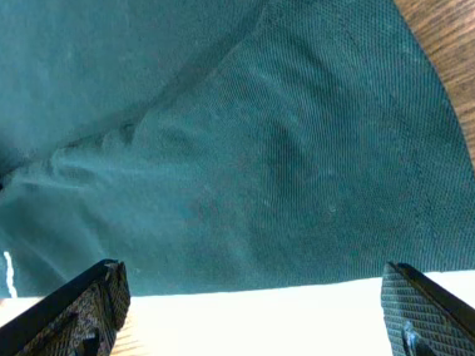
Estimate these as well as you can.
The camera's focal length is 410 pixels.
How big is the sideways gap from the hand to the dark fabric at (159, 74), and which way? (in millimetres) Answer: Left: 46 millimetres
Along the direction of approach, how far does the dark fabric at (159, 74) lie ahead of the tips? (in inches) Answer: ~4.6 inches
